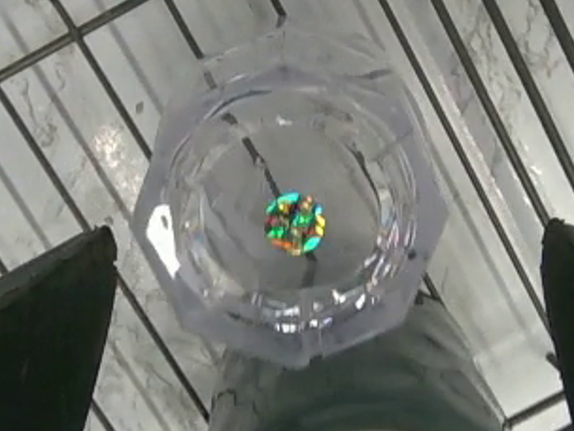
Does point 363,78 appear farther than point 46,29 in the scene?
No

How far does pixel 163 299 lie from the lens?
0.279 m

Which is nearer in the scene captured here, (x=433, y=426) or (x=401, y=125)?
(x=401, y=125)

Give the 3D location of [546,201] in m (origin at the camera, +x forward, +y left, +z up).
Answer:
(0.271, -0.097, 0.005)

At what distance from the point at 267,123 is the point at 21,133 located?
0.463 feet

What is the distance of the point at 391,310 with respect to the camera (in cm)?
16.2

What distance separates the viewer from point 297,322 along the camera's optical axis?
0.538 feet

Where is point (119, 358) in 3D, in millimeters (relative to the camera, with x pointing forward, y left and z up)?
(284, 62, -52)

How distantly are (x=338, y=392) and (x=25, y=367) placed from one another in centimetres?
8.5

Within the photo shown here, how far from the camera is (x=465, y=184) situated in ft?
0.884

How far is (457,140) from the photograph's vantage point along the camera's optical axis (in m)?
0.266

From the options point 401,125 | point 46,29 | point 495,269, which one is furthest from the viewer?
point 495,269

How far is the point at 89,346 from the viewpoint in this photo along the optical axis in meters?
0.138

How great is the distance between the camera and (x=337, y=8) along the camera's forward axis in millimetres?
254

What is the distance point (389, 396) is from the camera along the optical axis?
174mm

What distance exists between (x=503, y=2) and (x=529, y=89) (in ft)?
0.108

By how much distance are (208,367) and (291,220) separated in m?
0.141
